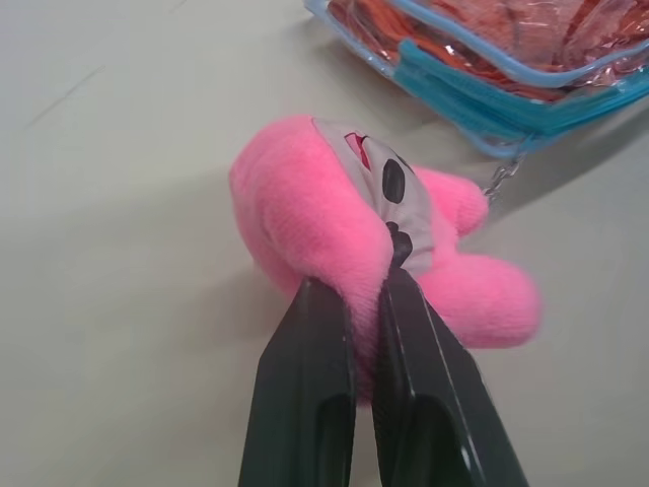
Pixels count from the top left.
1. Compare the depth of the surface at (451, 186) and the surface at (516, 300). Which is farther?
the surface at (451, 186)
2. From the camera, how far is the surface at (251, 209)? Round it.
10 cm
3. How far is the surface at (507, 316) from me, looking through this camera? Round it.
10 cm
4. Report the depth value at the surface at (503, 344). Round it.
10 cm
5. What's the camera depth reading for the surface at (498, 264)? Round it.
11 cm
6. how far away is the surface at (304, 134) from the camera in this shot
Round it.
10 cm
